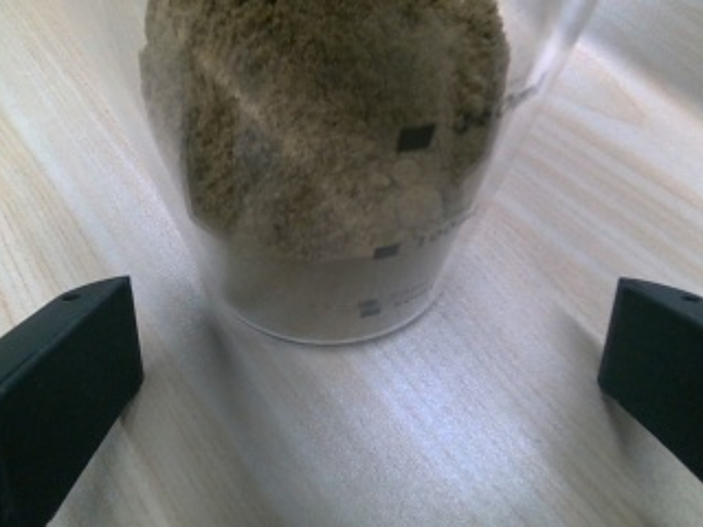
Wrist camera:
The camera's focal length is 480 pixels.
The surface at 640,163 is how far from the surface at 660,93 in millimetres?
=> I'd say 35 mm.
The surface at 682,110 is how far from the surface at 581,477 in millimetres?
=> I'd say 116 mm.
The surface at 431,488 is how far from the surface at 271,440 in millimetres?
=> I'd say 30 mm.
